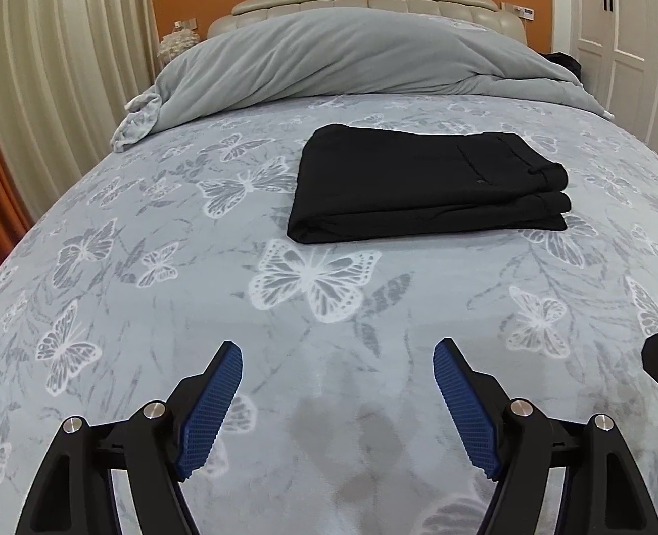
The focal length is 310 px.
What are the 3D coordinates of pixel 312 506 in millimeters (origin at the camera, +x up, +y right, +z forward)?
(-129, -10, 133)

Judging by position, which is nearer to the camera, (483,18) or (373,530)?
(373,530)

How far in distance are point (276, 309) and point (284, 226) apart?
0.368ft

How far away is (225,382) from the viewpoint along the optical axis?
3.85 inches

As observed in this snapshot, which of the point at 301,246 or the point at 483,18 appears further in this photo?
the point at 483,18

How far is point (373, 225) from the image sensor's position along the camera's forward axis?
282 millimetres

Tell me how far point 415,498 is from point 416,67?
886 millimetres

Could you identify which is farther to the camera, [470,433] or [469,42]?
[469,42]

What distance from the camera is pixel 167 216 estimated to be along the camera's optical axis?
1.219ft

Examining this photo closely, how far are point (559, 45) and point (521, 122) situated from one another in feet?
5.738

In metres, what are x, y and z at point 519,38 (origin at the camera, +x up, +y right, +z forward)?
(1.263, 1.036, 1.131)

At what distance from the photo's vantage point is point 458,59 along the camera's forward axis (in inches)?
27.03

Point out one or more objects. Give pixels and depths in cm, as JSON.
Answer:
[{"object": "black pants", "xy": [424, 183], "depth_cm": 29.3}, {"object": "beige headboard", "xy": [362, 1], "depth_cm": 121.2}, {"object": "bunched grey duvet", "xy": [346, 57], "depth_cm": 66.8}, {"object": "butterfly-print bedspread", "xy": [184, 290], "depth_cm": 26.5}]

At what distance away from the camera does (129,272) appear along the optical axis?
0.293 m

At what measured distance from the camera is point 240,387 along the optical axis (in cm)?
19.3

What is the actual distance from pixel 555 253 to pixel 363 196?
7.94 inches

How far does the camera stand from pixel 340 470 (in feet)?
0.487

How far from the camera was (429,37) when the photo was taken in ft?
2.122
